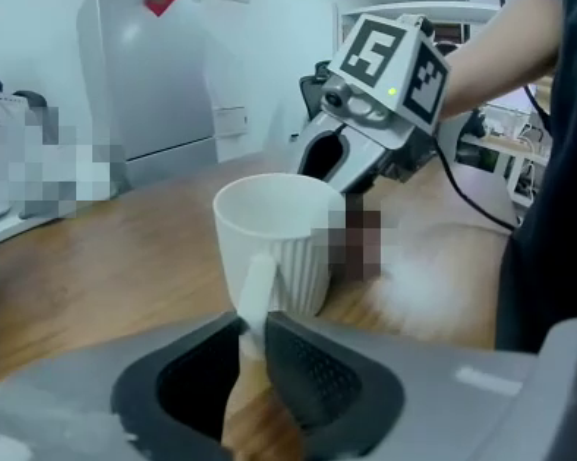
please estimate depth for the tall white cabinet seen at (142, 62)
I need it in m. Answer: 0.602 metres.
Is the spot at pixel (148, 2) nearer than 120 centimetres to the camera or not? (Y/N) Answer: Y.
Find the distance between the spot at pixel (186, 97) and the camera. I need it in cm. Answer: 82.7 centimetres.
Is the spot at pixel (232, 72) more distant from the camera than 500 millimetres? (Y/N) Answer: Y.
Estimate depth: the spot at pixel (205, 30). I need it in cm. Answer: 95.7 centimetres.
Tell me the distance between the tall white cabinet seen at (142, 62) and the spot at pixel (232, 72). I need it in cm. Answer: 77.0 centimetres.
